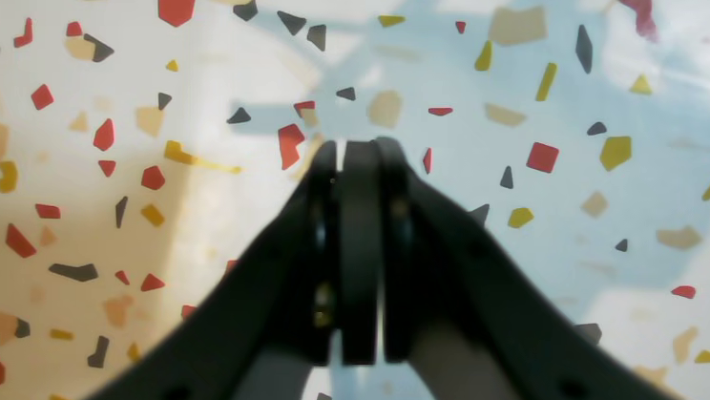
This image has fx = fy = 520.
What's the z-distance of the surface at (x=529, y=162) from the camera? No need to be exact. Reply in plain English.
In this image, the depth of the surface at (x=529, y=162) is roughly 177 millimetres.
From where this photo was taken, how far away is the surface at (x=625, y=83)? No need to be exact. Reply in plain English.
The estimated depth of the surface at (x=625, y=83) from the camera is 169 millimetres.
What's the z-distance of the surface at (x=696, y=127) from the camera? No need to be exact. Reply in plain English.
The depth of the surface at (x=696, y=127) is 169 millimetres.
